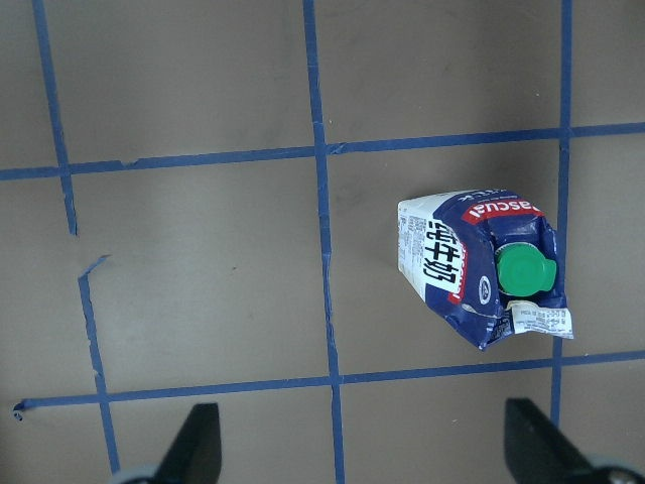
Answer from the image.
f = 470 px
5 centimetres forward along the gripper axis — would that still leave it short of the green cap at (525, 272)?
Yes.
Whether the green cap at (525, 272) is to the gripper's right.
Yes.
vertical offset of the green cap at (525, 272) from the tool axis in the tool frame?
2.6 centimetres up.
